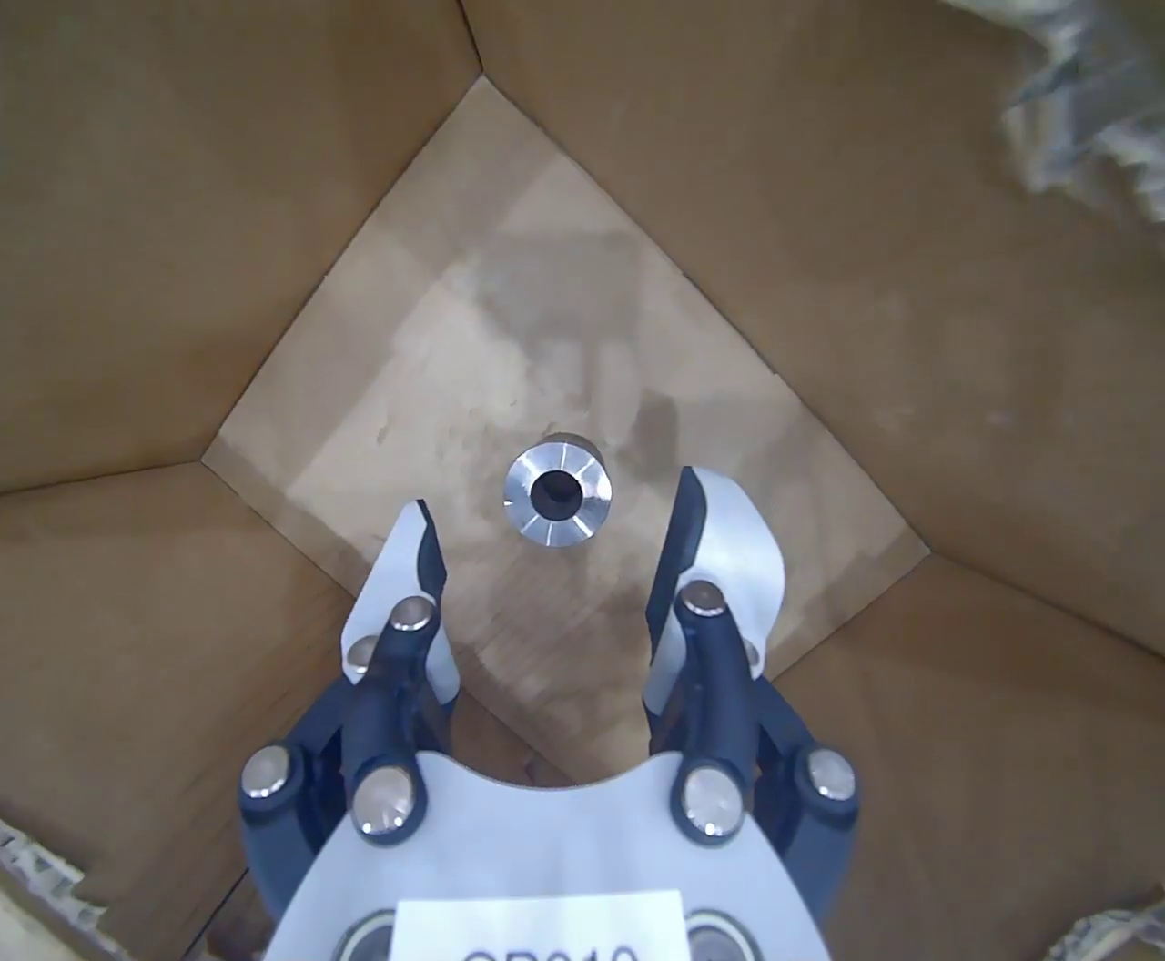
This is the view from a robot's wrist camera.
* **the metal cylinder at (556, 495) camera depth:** 16.5 centimetres
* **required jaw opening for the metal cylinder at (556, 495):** 3.8 centimetres
